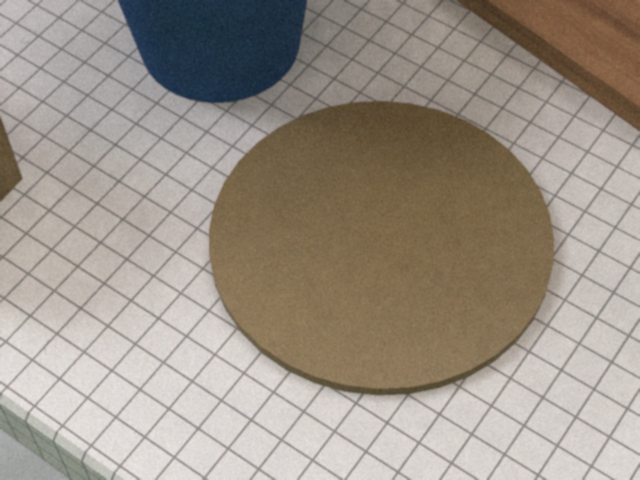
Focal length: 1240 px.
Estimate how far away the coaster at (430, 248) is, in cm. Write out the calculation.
True size ~ 9.6 cm
Edges: (209, 248), (553, 248)
Size in the image = 553 - 209 = 344 px
Depth = focal length * true size / size in the image = 1240 * 9.6 / 344 = 34.6 cm
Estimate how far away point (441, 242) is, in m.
0.35
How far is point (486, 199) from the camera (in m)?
0.36
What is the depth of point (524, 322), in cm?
33.6
